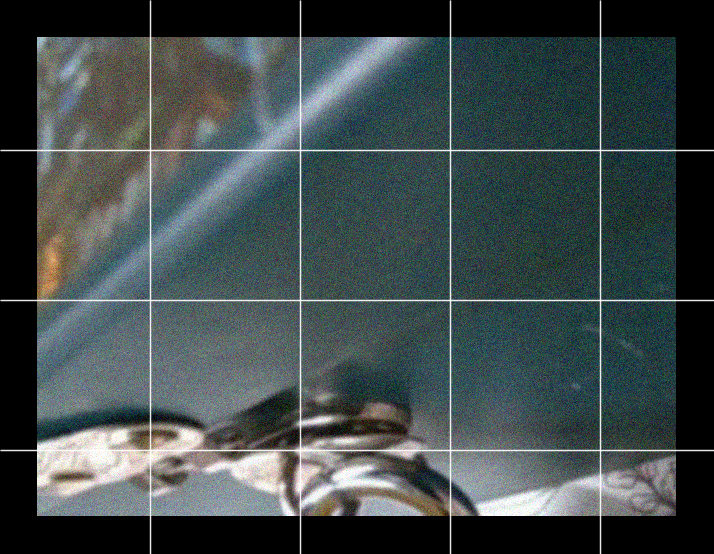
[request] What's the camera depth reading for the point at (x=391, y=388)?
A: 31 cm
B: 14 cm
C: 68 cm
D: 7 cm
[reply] D: 7 cm
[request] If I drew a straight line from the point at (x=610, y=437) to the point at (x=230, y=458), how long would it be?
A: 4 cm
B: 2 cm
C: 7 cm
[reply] A: 4 cm
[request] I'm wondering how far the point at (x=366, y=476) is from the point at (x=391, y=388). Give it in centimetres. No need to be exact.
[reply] 1 cm
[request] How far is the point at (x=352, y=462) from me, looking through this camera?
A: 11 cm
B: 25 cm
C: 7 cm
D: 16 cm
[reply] C: 7 cm
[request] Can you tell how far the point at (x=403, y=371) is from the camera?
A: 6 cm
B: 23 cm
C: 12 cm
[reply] A: 6 cm
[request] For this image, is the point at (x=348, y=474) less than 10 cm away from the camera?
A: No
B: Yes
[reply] B: Yes
